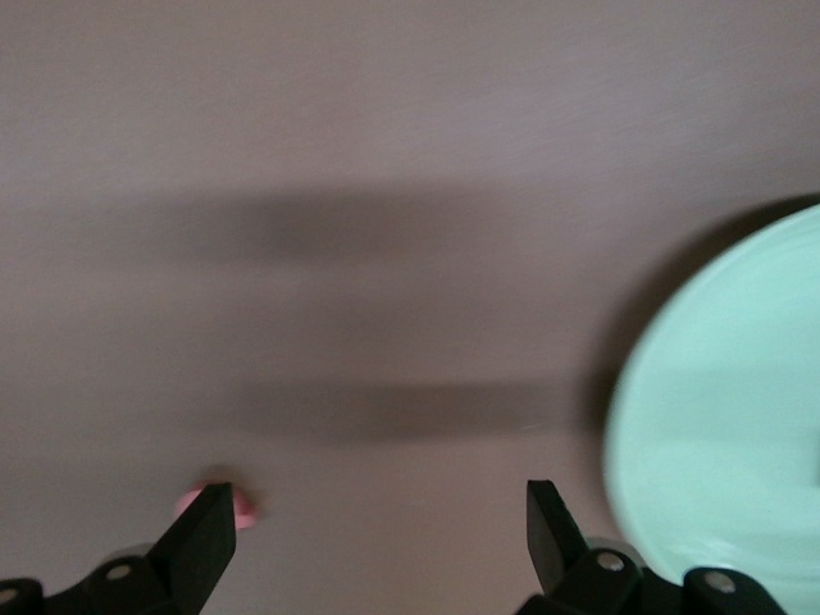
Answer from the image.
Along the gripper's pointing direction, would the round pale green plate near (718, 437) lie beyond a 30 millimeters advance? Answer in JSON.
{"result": true}
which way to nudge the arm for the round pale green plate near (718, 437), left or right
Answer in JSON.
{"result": "right"}
